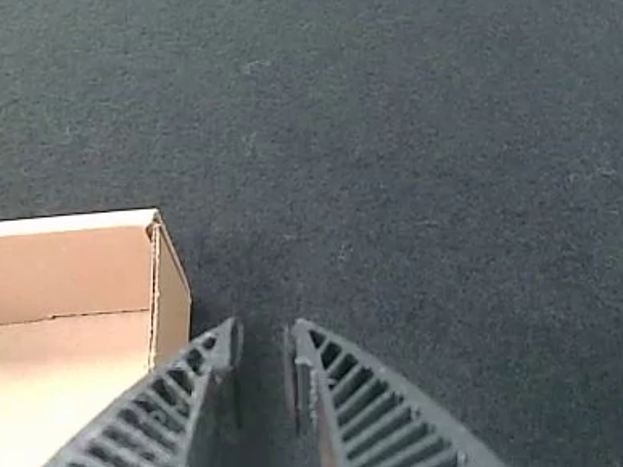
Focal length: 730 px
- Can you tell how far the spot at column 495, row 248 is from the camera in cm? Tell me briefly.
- Looks like 26.6 cm.
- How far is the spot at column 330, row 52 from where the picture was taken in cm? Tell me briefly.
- Roughly 33.5 cm from the viewpoint.
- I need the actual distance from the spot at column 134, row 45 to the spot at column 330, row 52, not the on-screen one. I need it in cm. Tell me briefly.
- 9.5 cm
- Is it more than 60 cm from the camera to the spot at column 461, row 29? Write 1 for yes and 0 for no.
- 0
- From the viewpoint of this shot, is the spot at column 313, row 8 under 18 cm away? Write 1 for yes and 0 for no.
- 0
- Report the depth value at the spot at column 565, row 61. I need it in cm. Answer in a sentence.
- It's roughly 31.6 cm from the lens.
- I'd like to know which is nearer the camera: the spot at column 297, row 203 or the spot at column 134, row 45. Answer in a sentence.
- The spot at column 297, row 203 sits closer.
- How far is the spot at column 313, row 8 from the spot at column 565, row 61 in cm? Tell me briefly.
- About 12.0 cm apart.
